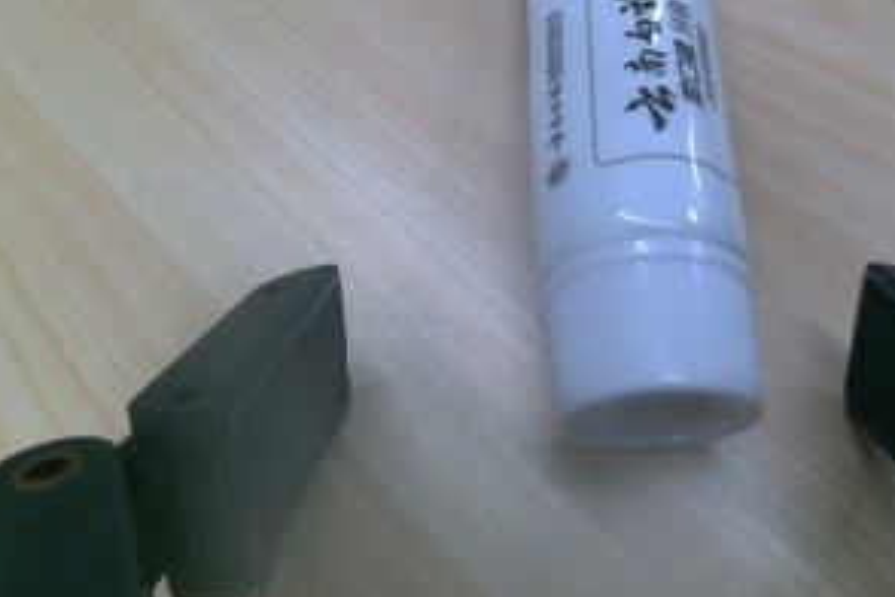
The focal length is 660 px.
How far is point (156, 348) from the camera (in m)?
0.109
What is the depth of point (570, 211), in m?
0.091
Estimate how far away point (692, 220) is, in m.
0.086
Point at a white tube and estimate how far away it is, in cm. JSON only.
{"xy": [640, 223], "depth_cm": 8.6}
